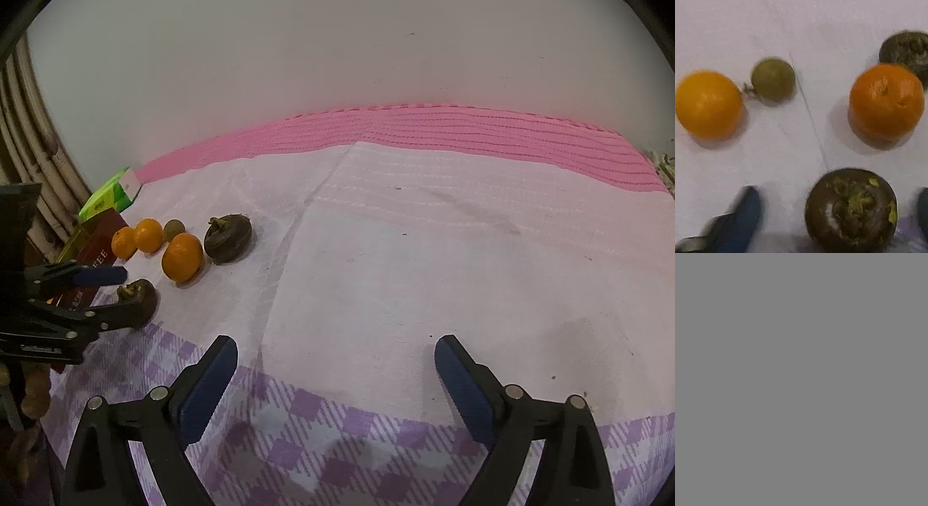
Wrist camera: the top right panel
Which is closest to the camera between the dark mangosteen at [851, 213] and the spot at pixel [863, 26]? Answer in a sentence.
The dark mangosteen at [851, 213] sits closer.

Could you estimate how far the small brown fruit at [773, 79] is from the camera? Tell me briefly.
Around 14.3 cm.

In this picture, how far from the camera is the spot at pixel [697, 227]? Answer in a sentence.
The depth is 12.3 cm.

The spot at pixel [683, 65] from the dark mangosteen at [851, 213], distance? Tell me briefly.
15.0 cm

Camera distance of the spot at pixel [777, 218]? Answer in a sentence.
The camera is 12.5 cm from the spot at pixel [777, 218].

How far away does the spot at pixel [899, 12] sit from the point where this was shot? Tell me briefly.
19.0 cm or so.

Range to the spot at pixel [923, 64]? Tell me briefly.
About 14.0 cm from the camera.

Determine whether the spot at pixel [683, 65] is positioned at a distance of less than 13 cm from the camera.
Nope.

